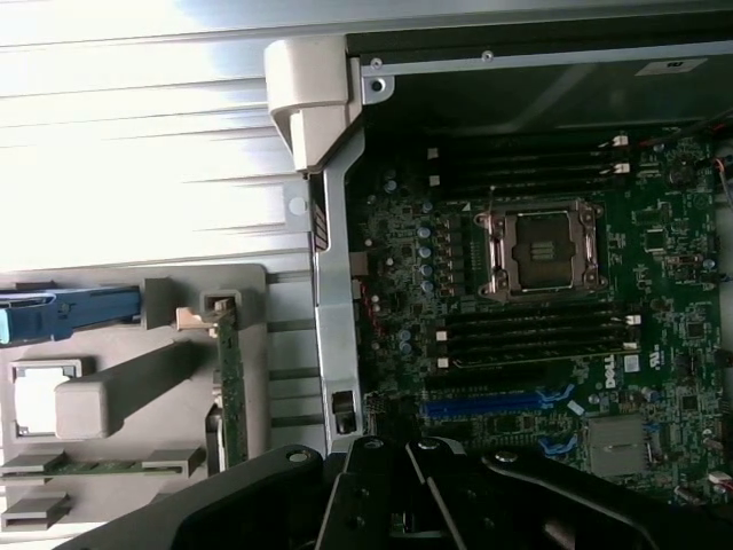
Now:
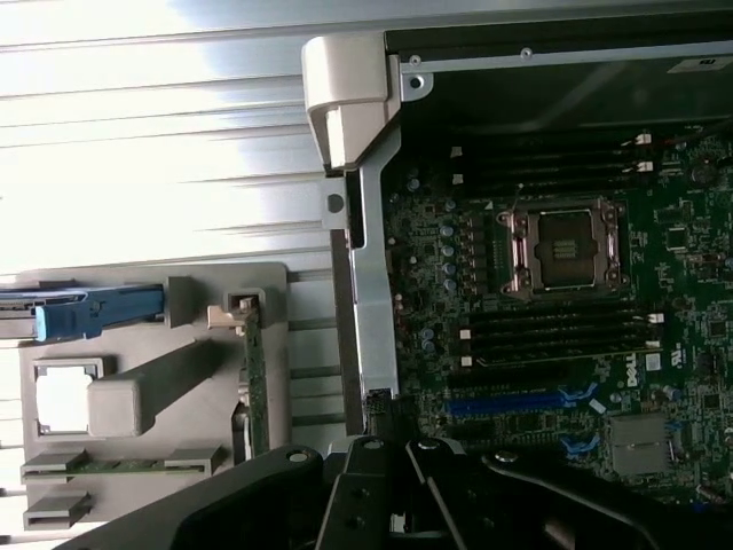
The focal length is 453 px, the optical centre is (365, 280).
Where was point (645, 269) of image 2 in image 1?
[623, 271]
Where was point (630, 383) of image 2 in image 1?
[608, 384]
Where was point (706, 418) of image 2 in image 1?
[684, 420]
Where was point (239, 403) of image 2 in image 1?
[214, 405]
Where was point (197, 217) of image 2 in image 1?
[176, 218]
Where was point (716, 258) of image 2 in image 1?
[693, 259]
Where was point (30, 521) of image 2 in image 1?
[8, 523]
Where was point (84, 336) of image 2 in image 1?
[51, 338]
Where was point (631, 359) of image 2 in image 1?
[609, 360]
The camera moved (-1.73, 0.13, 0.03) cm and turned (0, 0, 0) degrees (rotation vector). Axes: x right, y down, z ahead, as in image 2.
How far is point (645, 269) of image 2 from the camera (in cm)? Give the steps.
In image 1: (623, 271)
Lens distortion: small
Corrected for the turn = (623, 271) rotated by (0, 0, 0) degrees = (623, 271)
Disparity in x = 623 - 645 = -22 px
Pixels from centre = 623 - 365 = 258 px
Depth = (focal length * move right - pixels from centre * move ahead) / disparity = (453 * (-1.73) - 258 * 0.03) / (-22) = (-783.69 - 7.74) / (-22) = -791.43 / (-22) = 36.0 cm
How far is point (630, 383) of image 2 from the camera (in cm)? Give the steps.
In image 1: (608, 384)
Lens distortion: small
Corrected for the turn = (608, 384) rotated by (0, 0, 0) degrees = (608, 384)
Disparity in x = 608 - 630 = -22 px
Pixels from centre = 608 - 365 = 243 px
Depth = (focal length * move right - pixels from centre * move ahead) / disparity = (453 * (-1.73) - 243 * 0.03) / (-22) = (-783.69 - 7.29) / (-22) = -790.98 / (-22) = 36.0 cm
